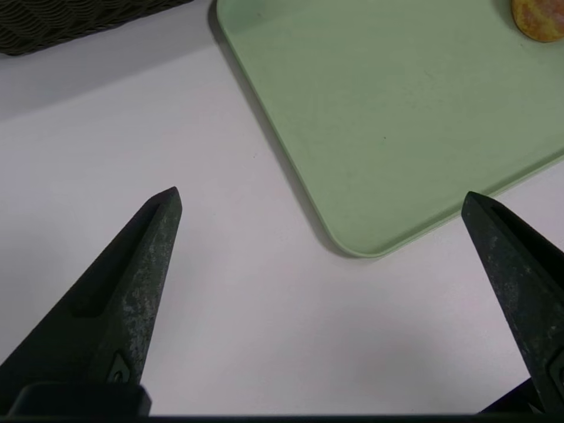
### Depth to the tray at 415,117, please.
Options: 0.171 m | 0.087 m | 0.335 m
0.335 m

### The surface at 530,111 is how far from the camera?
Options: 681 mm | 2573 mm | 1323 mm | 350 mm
350 mm

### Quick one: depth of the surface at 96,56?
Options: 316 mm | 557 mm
316 mm

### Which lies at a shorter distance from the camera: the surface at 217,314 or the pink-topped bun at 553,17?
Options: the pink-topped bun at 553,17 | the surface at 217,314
the surface at 217,314

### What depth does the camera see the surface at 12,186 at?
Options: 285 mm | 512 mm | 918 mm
285 mm

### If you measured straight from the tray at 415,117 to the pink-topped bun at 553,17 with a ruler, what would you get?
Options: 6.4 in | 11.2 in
6.4 in

